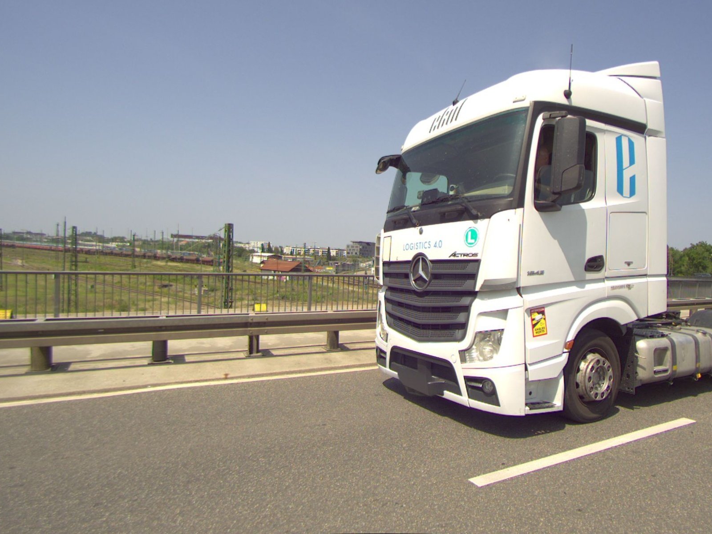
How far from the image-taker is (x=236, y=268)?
9.40m

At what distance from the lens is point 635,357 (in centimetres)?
460

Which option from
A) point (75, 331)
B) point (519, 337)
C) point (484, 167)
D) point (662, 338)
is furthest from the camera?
point (484, 167)

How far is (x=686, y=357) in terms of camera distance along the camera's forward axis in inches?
200

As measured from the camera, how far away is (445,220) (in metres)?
5.29

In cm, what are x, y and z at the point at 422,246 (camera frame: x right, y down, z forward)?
(90, -26, 588)

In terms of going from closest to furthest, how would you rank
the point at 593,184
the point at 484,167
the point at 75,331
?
the point at 593,184 → the point at 75,331 → the point at 484,167

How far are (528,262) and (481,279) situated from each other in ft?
1.96

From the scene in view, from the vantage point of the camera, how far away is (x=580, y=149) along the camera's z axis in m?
4.65

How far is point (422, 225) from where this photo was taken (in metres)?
6.03

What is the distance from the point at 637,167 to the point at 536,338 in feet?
7.17

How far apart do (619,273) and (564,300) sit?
0.91 meters

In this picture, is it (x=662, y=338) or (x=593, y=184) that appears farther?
(x=662, y=338)

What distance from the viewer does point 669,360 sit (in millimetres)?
4963

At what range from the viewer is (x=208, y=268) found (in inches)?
362

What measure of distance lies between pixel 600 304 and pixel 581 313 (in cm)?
27

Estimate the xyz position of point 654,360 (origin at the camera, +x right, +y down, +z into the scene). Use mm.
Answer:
(3525, 1059, 4948)

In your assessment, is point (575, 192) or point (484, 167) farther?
point (484, 167)

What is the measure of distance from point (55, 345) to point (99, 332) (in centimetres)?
120

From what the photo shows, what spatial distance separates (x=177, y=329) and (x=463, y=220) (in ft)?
13.3

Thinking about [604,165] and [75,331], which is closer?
[604,165]

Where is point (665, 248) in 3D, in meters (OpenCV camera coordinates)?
(3.61, -0.20, 4.88)

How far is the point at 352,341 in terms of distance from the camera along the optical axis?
751 centimetres
